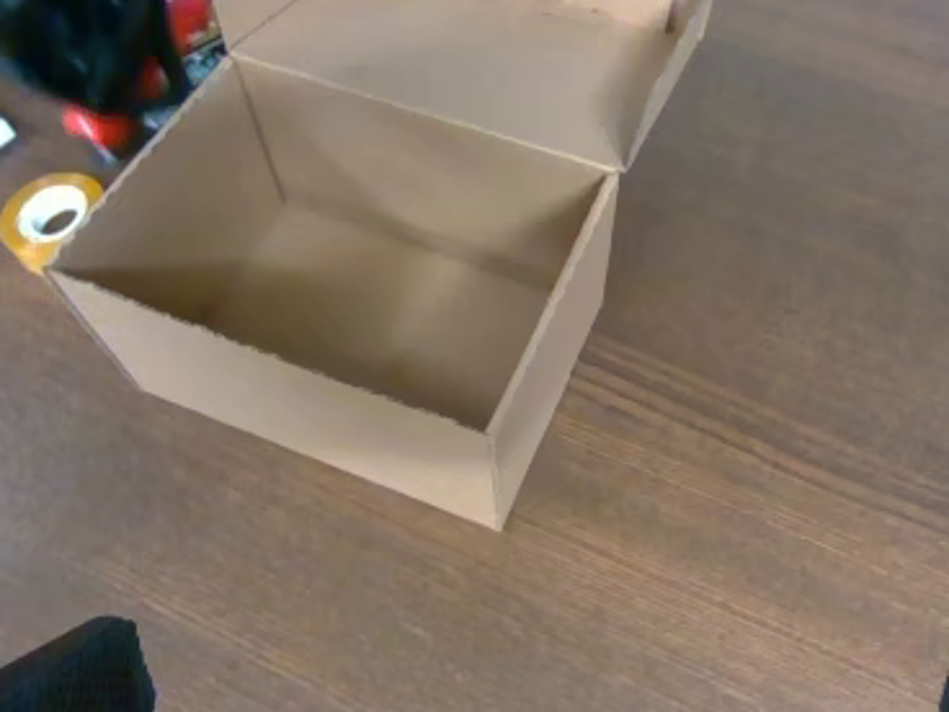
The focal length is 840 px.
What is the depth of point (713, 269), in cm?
44.9
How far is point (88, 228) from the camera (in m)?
0.335
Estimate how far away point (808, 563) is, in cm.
37.2
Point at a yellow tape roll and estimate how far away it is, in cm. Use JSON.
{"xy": [50, 205], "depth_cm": 44.4}
